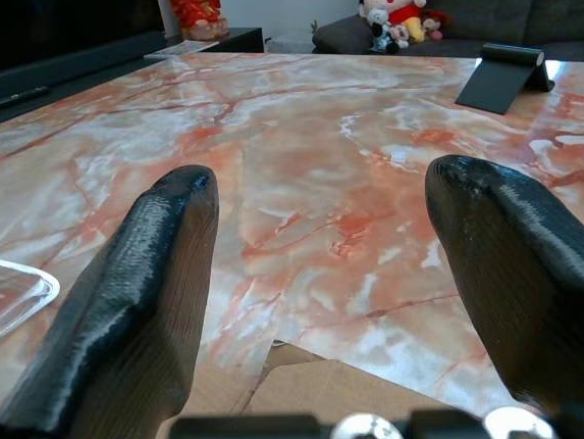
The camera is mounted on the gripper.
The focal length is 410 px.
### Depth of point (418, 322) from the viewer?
0.246 metres

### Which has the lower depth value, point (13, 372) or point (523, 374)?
point (523, 374)

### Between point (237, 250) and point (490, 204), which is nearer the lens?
point (490, 204)

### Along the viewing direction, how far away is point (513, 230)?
0.067 metres

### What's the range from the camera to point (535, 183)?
0.075 metres

